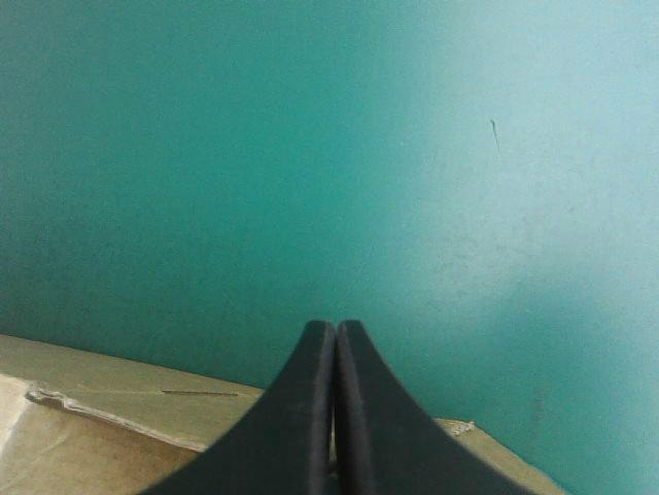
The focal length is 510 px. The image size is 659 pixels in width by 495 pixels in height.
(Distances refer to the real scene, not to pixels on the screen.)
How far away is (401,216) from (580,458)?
0.496ft

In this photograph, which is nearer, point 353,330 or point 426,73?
point 353,330

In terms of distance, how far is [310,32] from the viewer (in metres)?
0.34

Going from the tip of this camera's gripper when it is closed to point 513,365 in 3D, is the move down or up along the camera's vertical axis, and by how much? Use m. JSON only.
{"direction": "down", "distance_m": 0.041}

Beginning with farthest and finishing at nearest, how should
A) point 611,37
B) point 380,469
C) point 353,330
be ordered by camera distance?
point 611,37 > point 353,330 > point 380,469

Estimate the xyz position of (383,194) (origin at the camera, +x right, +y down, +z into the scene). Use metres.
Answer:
(0.033, -0.018, 0.306)

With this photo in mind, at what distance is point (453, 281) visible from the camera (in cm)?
28.3

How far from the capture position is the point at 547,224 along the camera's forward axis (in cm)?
26.6

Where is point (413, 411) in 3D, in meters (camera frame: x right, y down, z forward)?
(0.014, 0.030, 0.081)

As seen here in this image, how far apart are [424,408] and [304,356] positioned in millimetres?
207

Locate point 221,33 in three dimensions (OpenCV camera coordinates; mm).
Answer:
(-75, -134, 362)

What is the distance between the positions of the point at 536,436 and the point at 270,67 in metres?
0.27

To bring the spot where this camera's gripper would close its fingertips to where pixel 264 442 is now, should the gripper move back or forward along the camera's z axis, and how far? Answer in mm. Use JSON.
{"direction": "back", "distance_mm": 51}

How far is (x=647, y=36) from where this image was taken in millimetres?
257

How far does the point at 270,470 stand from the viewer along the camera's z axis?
0.208 ft

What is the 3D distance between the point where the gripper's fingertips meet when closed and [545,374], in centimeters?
18.0

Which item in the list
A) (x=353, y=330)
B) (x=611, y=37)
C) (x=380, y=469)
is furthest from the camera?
(x=611, y=37)

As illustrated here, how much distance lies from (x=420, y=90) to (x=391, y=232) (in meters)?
0.09

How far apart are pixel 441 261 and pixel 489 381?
67 mm

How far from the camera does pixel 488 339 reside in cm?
27.2

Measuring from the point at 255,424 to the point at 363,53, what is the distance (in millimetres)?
284

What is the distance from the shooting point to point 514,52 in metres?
0.28

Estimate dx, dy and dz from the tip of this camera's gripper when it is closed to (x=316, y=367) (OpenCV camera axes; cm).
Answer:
(-0.4, -0.5, -2.8)

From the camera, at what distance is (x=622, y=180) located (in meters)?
0.25

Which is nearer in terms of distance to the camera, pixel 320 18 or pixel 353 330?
pixel 353 330

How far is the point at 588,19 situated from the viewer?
270 millimetres

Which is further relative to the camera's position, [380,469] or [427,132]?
[427,132]
